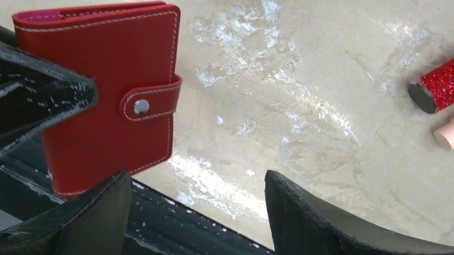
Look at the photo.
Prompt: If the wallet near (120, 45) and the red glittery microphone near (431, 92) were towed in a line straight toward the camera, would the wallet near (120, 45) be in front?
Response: yes

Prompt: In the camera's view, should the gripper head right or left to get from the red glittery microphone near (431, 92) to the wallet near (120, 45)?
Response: left

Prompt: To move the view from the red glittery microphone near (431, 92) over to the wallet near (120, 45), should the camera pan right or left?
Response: left

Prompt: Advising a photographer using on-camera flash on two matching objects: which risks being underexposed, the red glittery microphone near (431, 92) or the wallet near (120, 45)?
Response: the red glittery microphone

